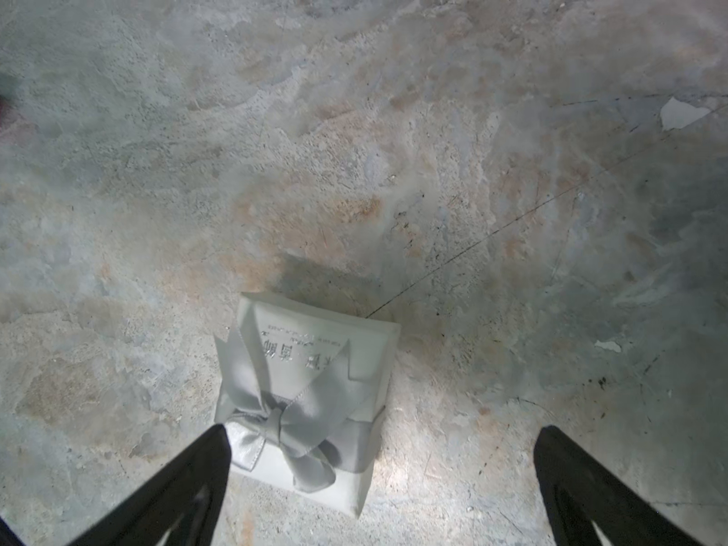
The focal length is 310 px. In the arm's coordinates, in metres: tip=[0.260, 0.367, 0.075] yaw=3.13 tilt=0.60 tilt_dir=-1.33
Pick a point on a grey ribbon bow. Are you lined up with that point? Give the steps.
Grey ribbon bow: at (298, 426)
Where the gripper would land if lowered vertically: (401, 388)
Offset right in the picture ≈ -0.039 m
Offset up in the picture ≈ -0.006 m
Picture right, in the arm's axes = (cos(yaw), sin(yaw)) = (cos(3.13), sin(3.13)) = (-1.000, 0.012)
Picture up, in the arm's axes = (-sin(yaw), cos(yaw)) = (-0.012, -1.000)
Move = offset right · picture right + offset up · picture up = -0.039 · (-1.000, 0.012) + (-0.006) · (-0.012, -1.000) = (0.039, 0.006) m
Target = tip + move = (0.260, 0.367) + (0.039, 0.006) = (0.299, 0.373) m
Length of the move = √(0.039² + 0.006²) = 0.039 m
Lined up (within 0.02 m)? 0.039 ≥ 0.02, so no
